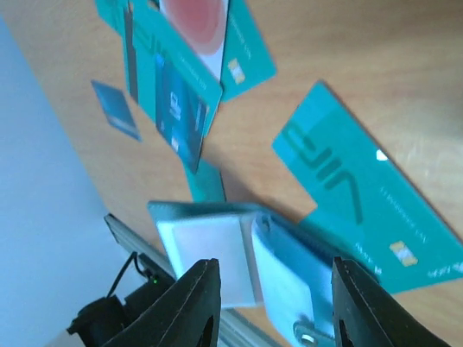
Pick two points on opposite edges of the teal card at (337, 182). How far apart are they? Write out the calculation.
Actual size ≈ 9.2 cm
Edge pixels: (286, 123), (425, 285)
Size in the image = √((425 − 286)² + (285 − 123)²) = 213 px
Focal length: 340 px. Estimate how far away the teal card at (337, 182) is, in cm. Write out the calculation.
Distance from the camera = focal length × actual size ÷ size in the image = 340 × 9.2 ÷ 213 = 14.7 cm
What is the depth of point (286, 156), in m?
0.17
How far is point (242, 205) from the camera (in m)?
0.21
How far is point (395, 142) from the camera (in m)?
0.12
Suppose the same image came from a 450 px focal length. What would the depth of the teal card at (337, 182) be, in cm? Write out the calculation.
Distance from the camera = focal length × actual size ÷ size in the image = 450 × 9.2 ÷ 213 = 19.4 cm
